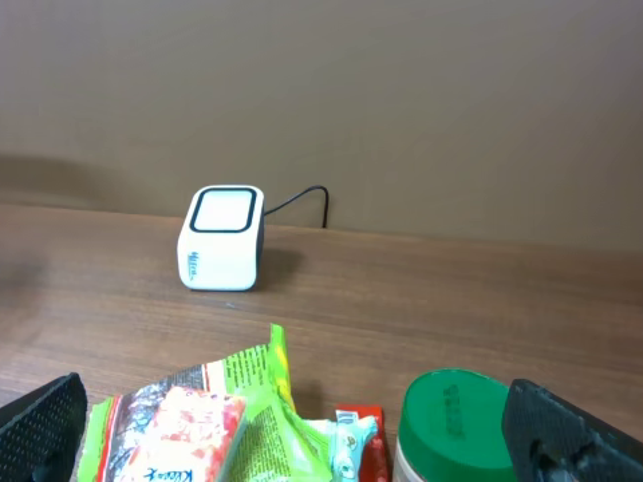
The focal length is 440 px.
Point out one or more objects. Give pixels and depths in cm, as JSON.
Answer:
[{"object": "green lid", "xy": [454, 415], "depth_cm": 22.6}]

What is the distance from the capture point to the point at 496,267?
1.793 ft

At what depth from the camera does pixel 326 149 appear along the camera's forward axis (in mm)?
599

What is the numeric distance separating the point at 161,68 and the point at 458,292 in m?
0.491

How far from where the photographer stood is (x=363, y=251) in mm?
583

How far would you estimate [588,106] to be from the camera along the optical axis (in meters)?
0.519

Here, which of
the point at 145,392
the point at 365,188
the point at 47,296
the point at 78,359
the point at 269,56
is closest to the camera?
the point at 145,392

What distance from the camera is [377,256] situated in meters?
0.571

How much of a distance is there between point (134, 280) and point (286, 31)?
361 millimetres

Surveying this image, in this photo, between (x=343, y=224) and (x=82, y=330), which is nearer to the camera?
(x=82, y=330)

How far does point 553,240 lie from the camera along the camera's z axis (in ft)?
1.954

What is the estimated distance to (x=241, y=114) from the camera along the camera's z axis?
0.600 meters

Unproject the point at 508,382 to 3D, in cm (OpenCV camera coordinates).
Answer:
(15.4, 11.7, 36.7)

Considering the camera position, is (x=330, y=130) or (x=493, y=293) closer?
(x=493, y=293)

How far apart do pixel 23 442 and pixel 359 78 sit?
54.6 centimetres

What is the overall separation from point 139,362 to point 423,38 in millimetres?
470

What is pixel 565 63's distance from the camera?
1.655 ft

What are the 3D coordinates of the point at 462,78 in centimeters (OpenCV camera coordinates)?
(16.9, -19.6, 53.0)
